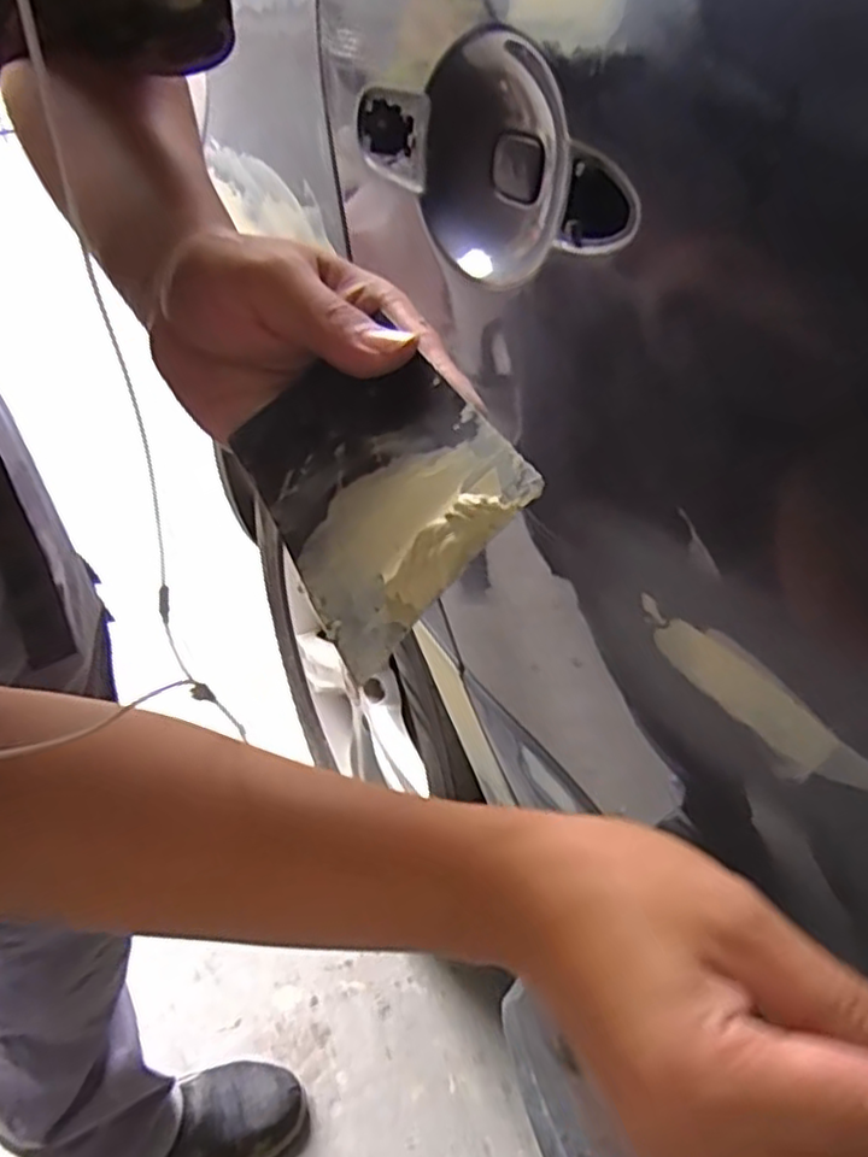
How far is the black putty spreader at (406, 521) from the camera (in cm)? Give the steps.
Edge pixels: (327, 639), (524, 459)
Physical size ≈ 8.1 cm
Apparent size = √((524 - 327)² + (639 - 459)²) = 267 px
Focal length ≈ 820 px
Distance = focal length · physical size / apparent size = 820 · 8.1 / 267 = 24.9 cm
